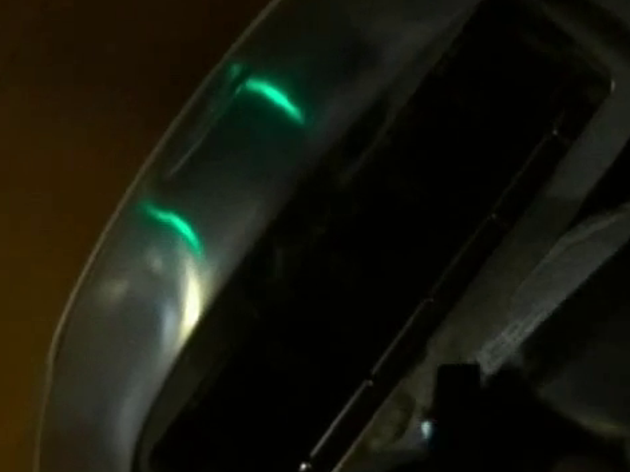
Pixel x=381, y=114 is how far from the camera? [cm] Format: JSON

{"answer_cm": 22.6}

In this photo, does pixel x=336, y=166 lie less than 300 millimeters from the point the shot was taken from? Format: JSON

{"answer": true}

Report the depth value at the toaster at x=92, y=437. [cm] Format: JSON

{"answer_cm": 25.5}

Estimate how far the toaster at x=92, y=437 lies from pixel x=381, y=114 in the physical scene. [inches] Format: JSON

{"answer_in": 4.3}

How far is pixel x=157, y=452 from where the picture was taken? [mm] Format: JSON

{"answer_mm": 237}

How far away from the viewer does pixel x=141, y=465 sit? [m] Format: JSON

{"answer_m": 0.236}

